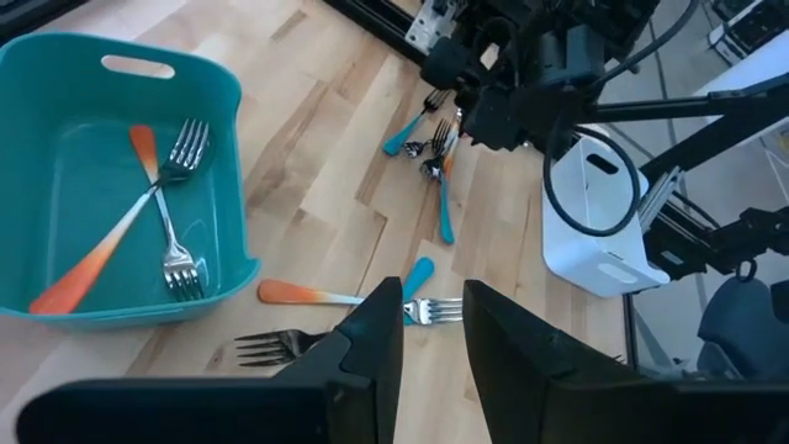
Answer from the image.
Input: Would pushing the fork @ [62, 296] toward the gripper mean moving it leftward in the camera's view?
Output: no
Input: Seen from the camera, does reaching the fork @ [62, 296] from its right put the hand between the teal handle @ [392, 143] and the fork @ [62, 296]?
Output: yes
Input: In image coordinates where y increases downward, which object has the smaller y value: the fork @ [62, 296] or the teal handle @ [392, 143]?
Output: the teal handle
